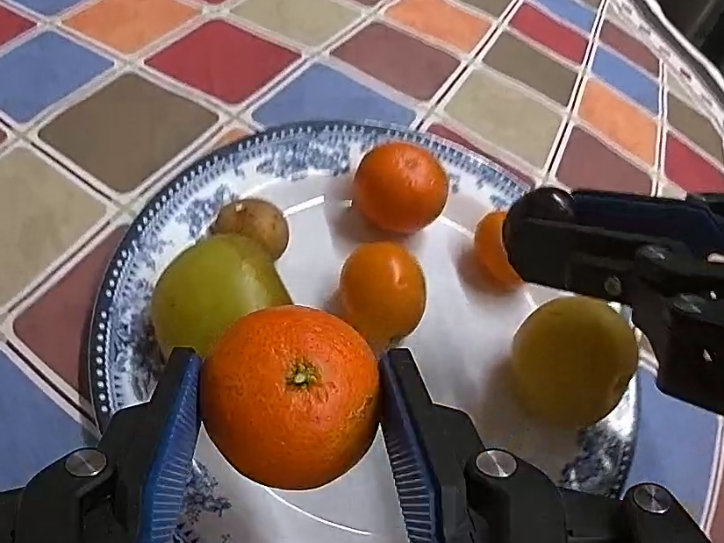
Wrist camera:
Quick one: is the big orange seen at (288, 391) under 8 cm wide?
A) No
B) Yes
B) Yes
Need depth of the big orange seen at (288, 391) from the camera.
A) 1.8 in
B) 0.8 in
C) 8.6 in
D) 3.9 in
D) 3.9 in
